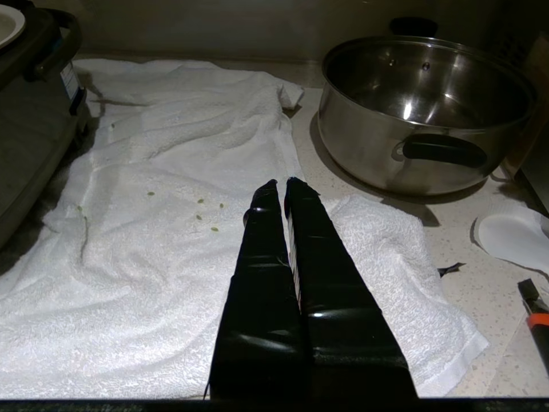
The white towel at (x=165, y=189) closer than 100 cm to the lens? Yes.
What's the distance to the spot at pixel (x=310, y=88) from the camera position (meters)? 0.633
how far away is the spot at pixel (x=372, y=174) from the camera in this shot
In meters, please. 0.441
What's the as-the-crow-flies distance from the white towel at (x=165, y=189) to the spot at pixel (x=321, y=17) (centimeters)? 39.6
